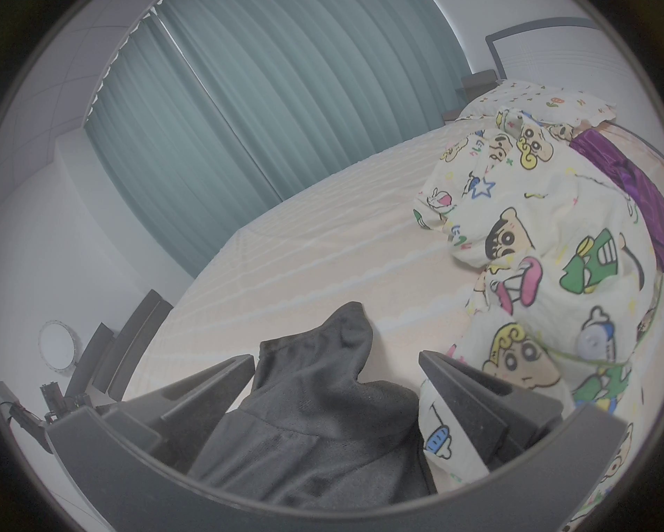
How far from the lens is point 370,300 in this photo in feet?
0.641

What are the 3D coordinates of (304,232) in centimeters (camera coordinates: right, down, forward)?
(-7.0, -8.6, 45.3)

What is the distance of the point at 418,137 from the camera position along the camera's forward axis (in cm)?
71.2

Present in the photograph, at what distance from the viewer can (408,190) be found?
339 millimetres

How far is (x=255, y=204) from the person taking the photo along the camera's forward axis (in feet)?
4.639

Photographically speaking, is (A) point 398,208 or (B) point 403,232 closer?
(B) point 403,232

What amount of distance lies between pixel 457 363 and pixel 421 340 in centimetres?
7.3

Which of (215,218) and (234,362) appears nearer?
(234,362)

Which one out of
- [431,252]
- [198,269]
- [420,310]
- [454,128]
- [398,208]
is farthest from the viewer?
[198,269]

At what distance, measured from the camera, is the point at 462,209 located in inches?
5.07

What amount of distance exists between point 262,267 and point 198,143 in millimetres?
1496

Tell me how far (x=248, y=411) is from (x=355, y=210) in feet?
1.294

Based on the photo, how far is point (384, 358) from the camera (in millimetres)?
142

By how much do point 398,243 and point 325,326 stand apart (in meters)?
0.148

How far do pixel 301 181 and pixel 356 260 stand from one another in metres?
1.219

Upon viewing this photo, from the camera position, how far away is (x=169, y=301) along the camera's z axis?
166.0 centimetres

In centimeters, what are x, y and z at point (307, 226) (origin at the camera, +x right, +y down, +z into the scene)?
(-6.4, -10.6, 47.3)

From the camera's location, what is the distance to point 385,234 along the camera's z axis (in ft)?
0.884

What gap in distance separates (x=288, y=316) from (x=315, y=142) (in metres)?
1.254

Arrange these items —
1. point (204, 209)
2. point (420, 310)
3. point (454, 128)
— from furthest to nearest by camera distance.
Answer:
point (204, 209) → point (454, 128) → point (420, 310)

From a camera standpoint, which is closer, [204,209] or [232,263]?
[232,263]

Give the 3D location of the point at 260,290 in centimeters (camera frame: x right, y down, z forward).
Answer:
(-14.0, 4.7, 34.0)

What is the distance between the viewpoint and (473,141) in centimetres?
15.8
